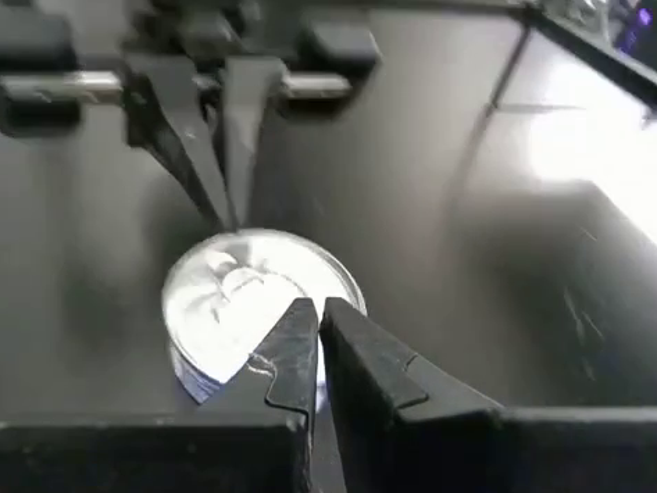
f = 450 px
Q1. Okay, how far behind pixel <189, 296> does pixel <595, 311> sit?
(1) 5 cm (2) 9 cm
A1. (2) 9 cm

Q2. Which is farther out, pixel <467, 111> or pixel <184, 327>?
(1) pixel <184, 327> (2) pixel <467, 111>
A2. (2) pixel <467, 111>

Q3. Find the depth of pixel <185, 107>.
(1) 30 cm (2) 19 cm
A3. (2) 19 cm

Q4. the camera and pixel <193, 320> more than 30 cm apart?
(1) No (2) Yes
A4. (1) No

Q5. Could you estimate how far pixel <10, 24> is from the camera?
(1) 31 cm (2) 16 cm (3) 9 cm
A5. (2) 16 cm

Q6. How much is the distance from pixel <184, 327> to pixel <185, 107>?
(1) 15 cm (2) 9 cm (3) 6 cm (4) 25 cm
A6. (2) 9 cm

